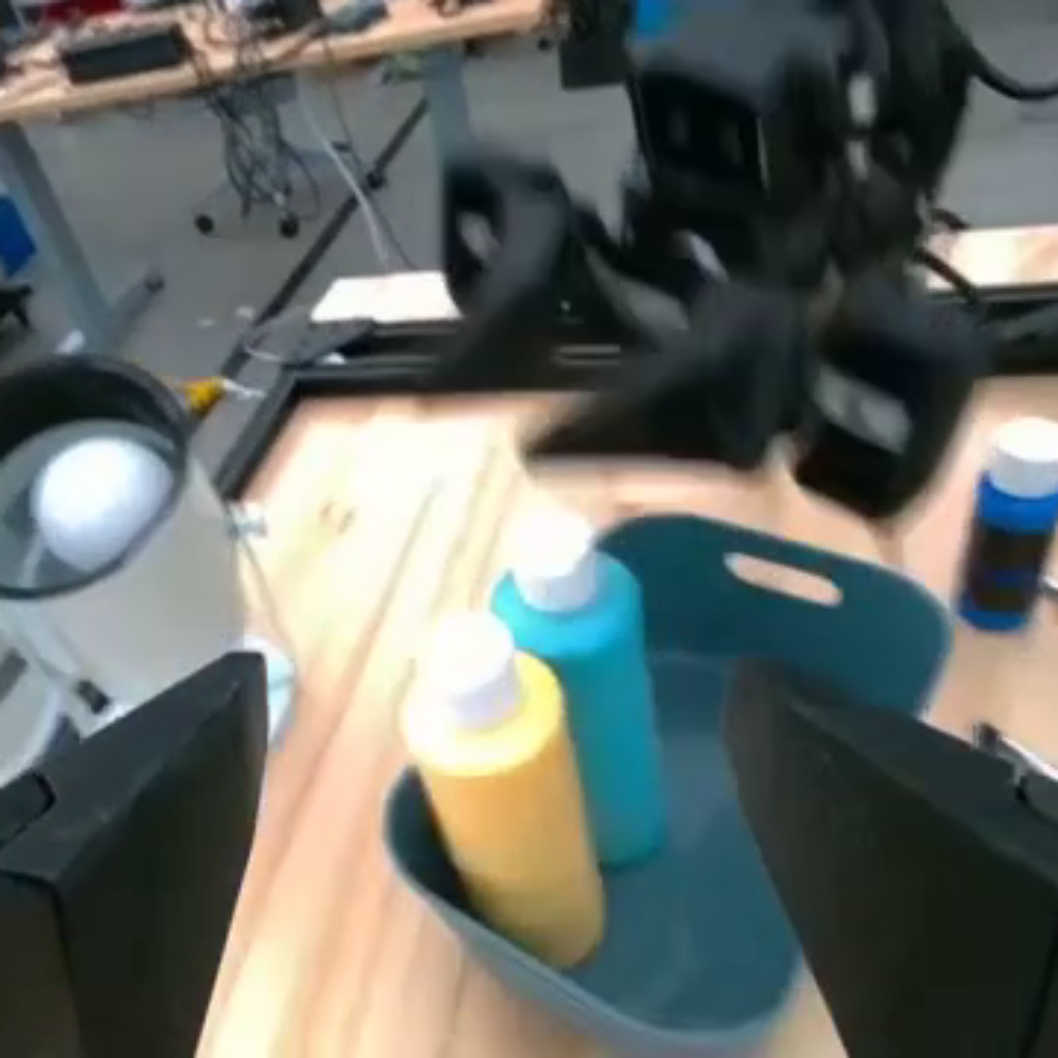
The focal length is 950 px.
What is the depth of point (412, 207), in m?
3.089
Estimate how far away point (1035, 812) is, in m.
0.066
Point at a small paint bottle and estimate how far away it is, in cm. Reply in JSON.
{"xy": [1033, 442], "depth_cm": 38.1}
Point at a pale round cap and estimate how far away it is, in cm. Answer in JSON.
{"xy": [104, 486], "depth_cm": 37.0}
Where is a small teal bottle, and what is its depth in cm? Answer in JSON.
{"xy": [568, 598], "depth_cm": 30.0}
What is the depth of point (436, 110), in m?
2.352
